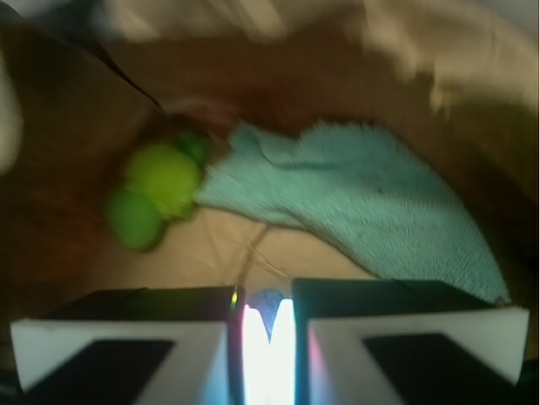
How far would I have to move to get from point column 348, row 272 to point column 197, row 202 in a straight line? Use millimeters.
Approximately 94 mm
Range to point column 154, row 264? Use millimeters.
Approximately 169 mm
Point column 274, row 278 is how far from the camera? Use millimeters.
Approximately 160 mm
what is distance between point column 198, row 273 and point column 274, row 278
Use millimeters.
Approximately 45 mm
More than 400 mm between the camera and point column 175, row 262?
No
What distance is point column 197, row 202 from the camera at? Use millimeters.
Approximately 161 mm
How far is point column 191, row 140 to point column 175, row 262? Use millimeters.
Approximately 73 mm
